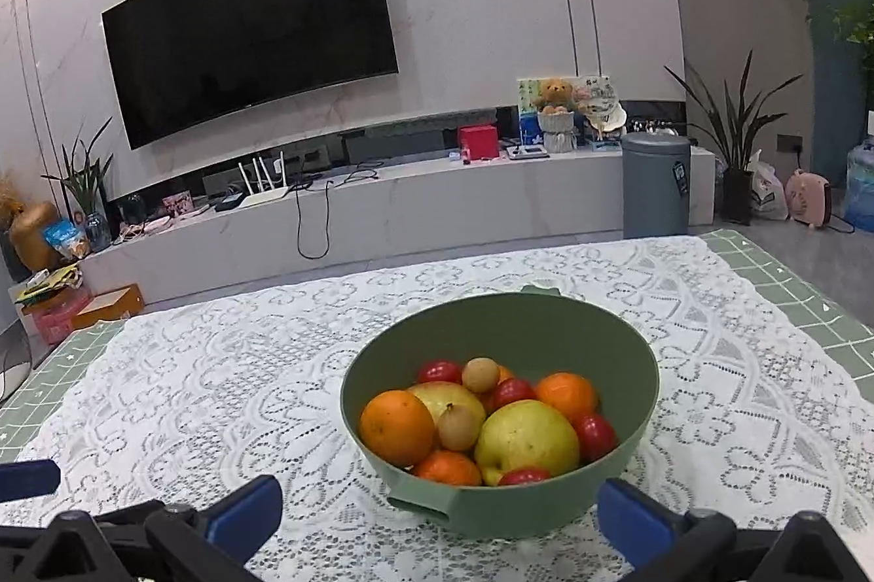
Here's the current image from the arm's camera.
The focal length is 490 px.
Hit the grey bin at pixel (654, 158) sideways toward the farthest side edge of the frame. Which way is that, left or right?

left

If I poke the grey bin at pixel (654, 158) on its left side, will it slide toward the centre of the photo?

no

